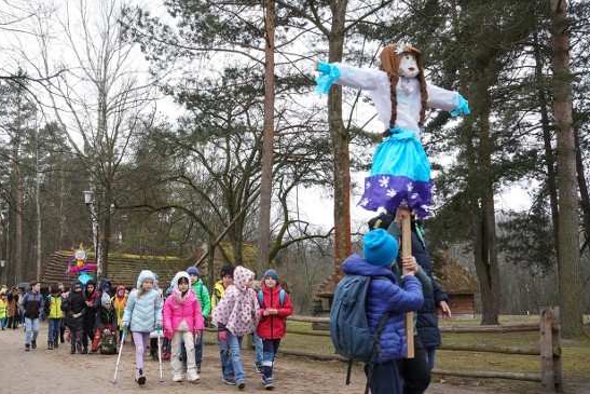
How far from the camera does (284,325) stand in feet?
28.9

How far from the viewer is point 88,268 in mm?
24028

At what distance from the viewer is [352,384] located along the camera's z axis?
9.28 m

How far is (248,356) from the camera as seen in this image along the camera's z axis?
46.2 ft

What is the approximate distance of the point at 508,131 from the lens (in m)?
20.5

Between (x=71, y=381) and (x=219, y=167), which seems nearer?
(x=71, y=381)

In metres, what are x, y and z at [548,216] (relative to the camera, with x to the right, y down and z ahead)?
(12.15, 0.98, 28.03)

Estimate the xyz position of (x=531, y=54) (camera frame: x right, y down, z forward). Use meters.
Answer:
(7.48, -4.49, 18.88)

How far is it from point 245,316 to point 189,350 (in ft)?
3.93

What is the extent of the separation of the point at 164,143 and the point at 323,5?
807 cm

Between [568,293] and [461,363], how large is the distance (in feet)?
20.6

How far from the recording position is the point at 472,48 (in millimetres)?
14558

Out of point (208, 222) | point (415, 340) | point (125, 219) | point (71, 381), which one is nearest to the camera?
point (415, 340)

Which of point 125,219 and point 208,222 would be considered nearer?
point 125,219

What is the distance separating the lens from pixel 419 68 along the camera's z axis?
234 inches

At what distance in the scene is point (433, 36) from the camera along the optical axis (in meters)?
13.3

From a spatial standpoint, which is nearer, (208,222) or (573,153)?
(573,153)

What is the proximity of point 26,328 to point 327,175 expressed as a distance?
1157 centimetres

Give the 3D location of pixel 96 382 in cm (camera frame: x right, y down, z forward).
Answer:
(-326, 304, 896)

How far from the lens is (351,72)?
5.62 meters

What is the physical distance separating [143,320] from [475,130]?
553 inches

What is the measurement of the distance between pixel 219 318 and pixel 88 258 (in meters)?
24.2

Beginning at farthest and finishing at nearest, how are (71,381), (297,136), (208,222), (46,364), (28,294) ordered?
(208,222) → (297,136) → (28,294) → (46,364) → (71,381)
